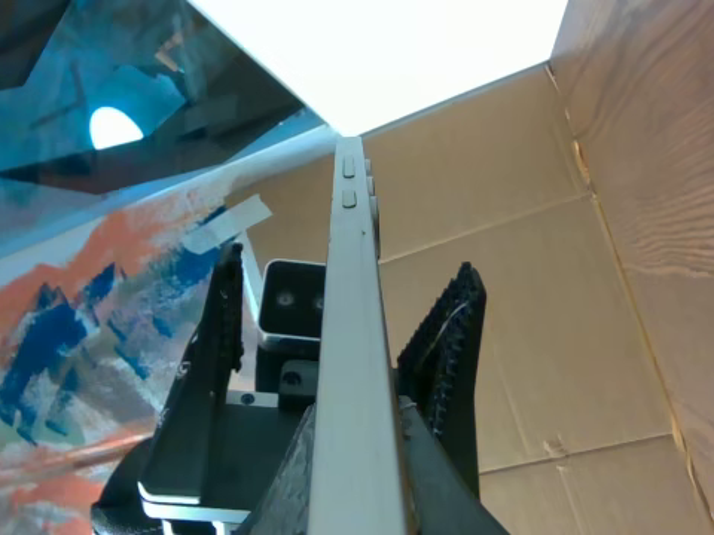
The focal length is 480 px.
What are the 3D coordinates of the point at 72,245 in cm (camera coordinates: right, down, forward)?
(-60.6, -4.6, 100.8)

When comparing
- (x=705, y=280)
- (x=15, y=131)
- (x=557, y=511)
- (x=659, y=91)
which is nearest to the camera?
(x=659, y=91)

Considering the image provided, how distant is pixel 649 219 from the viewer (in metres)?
0.559

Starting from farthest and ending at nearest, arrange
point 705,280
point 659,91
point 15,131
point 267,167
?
point 267,167 → point 15,131 → point 705,280 → point 659,91

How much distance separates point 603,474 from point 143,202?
3.140 feet

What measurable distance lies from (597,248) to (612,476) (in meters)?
0.349

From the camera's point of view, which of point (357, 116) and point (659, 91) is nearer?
point (659, 91)

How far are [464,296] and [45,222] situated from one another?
1078 millimetres

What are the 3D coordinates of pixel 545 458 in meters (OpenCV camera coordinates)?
(0.298, 0.303, 0.769)

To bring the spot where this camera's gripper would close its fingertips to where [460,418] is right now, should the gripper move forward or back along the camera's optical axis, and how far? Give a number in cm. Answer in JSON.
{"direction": "forward", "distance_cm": 4.8}

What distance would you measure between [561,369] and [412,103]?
0.491 metres

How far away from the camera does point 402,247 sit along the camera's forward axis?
32.87 inches

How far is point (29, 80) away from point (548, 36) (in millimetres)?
713

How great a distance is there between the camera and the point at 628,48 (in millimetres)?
465

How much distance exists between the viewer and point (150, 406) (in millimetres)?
949

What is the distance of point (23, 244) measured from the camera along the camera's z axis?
1044mm

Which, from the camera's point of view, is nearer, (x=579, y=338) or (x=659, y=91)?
(x=659, y=91)

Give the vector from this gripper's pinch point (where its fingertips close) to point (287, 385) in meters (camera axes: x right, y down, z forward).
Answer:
(-0.025, 0.013, 0.097)

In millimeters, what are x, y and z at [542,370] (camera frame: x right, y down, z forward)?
(293, 164, 770)

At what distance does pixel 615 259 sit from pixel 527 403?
10.33 inches

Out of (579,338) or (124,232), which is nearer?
(579,338)

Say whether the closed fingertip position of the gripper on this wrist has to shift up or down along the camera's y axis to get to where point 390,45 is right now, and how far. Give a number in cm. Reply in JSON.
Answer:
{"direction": "up", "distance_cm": 32.6}

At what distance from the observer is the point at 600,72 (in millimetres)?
555

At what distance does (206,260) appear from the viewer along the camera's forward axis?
929 millimetres

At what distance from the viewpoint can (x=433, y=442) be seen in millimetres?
77

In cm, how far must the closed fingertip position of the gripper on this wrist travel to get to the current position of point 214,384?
6.3

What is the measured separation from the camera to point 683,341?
579 millimetres
